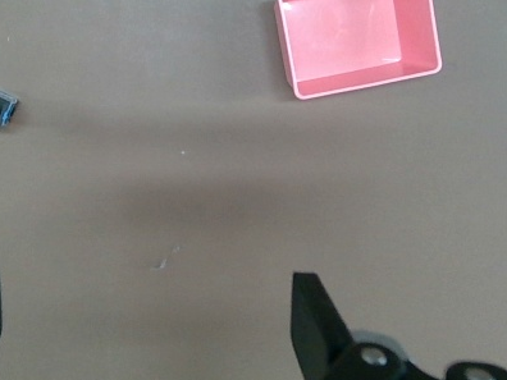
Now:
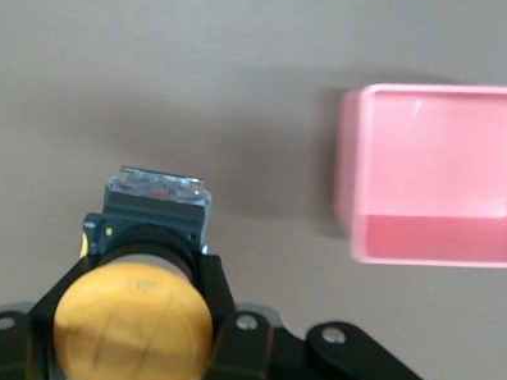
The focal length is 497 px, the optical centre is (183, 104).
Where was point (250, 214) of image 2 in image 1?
[231, 97]
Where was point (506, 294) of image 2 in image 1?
[411, 112]
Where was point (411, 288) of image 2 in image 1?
[349, 122]
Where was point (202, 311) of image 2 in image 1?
moved
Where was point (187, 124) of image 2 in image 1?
[177, 47]
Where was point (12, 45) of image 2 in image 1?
[50, 21]
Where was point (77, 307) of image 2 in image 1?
moved
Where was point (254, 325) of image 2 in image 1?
on the gripper
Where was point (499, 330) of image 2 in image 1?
[413, 137]
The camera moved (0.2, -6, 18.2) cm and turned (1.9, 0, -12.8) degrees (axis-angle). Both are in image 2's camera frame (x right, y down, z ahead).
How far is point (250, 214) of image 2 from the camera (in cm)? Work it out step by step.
Same point in image 1: (231, 97)
Lens distortion: small
Corrected for the turn = (231, 97) rotated by (-1.9, 0, 12.8) degrees = (230, 124)
Disparity in y = 124 − 214 = -90 px
Pixels from centre = 124 − 104 = 20 px
Depth = (focal length × move down − pixels from centre × move ahead) ÷ disparity = (497 × (-6) − 20 × 18.2) ÷ (-90) = (-2982 − 364) ÷ (-90) = -3346 ÷ (-90) = 37.2 cm
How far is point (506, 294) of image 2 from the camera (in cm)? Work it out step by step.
Same point in image 1: (411, 112)
Lens distortion: small
Corrected for the turn = (411, 112) rotated by (-1.9, 0, 12.8) degrees = (402, 179)
Disparity in y = 179 − 294 = -115 px
Pixels from centre = 179 − 104 = 75 px
Depth = (focal length × move down − pixels from centre × move ahead) ÷ disparity = (497 × (-6) − 75 × 18.2) ÷ (-115) = (-2982 − 1365) ÷ (-115) = -4347 ÷ (-115) = 37.8 cm
